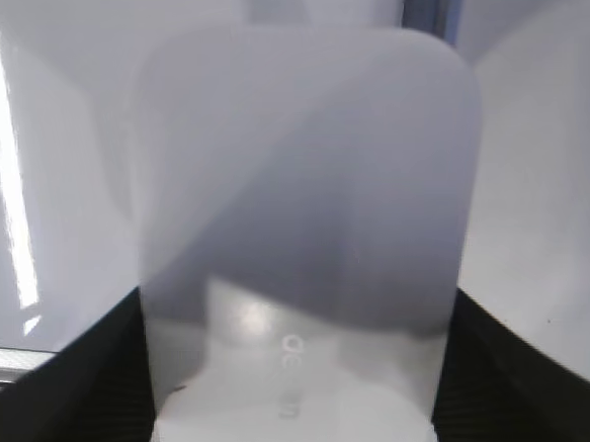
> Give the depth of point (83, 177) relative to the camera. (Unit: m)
I'd say 0.20 meters.
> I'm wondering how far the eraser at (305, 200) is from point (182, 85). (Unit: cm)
Approximately 3 centimeters.
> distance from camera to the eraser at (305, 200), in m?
About 0.09 meters.
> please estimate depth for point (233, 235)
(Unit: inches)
Approximately 4 inches.
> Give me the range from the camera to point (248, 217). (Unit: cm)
Looks like 9 centimeters.
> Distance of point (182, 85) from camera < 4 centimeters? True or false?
False
